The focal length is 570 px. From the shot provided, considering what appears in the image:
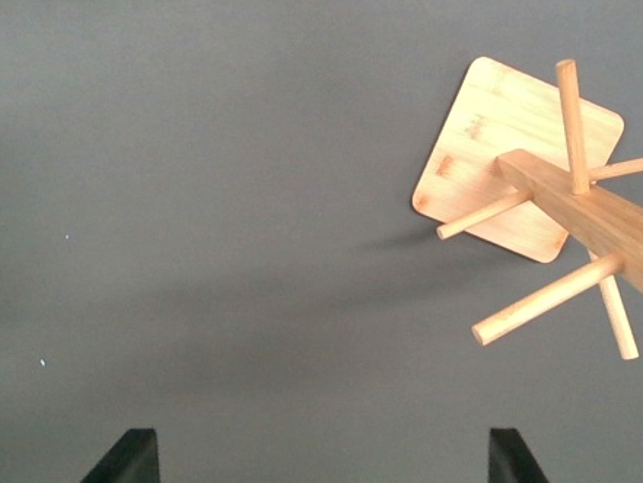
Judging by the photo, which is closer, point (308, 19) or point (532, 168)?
point (532, 168)

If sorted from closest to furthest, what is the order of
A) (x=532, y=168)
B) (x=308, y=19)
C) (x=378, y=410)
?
(x=532, y=168) → (x=308, y=19) → (x=378, y=410)

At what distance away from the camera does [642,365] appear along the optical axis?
0.60 meters

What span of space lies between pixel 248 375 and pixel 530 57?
17.74 inches

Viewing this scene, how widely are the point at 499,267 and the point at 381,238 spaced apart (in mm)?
129

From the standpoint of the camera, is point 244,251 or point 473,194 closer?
point 473,194

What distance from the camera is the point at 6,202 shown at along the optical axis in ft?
2.04

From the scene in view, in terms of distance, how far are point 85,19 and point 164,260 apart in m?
0.25

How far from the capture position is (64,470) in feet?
2.33

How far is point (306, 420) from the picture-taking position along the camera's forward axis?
65.8 centimetres

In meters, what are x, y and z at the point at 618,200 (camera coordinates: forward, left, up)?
(0.309, -0.168, 0.023)

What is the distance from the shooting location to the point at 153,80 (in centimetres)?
57.2

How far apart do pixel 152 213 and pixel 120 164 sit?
0.06m

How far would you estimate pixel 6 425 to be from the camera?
0.70 m

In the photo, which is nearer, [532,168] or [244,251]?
[532,168]

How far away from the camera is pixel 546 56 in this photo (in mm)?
530

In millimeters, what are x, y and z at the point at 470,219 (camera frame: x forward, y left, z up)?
(418, -112, 16)

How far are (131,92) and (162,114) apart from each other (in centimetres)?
3.7

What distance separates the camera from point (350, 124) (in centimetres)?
56.4

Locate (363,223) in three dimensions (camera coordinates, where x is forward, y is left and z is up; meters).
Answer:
(0.590, -0.045, 0.018)

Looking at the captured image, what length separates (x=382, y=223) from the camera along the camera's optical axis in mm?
588

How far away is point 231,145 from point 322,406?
31.2 centimetres

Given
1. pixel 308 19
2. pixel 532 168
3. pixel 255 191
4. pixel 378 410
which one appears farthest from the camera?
pixel 378 410
